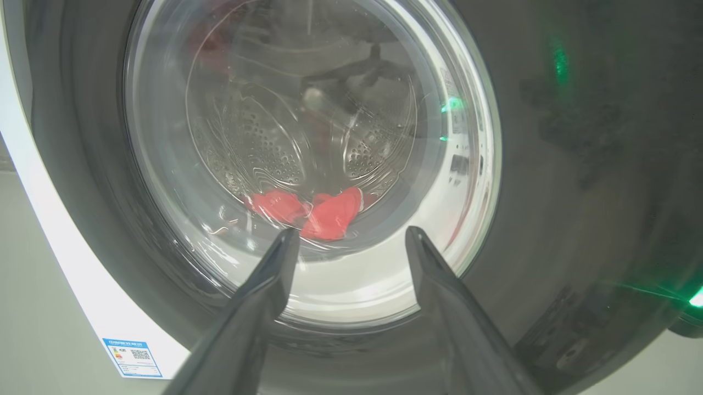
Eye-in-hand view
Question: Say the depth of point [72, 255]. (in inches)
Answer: 11.5 in.

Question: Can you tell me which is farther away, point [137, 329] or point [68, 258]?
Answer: Point [137, 329].

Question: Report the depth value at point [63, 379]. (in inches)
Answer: 15.9 in.

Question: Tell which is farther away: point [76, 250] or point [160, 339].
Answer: Point [160, 339].

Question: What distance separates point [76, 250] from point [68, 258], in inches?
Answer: 0.7 in.

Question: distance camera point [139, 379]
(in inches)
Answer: 16.6 in.

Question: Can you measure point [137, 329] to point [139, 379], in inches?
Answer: 5.6 in.

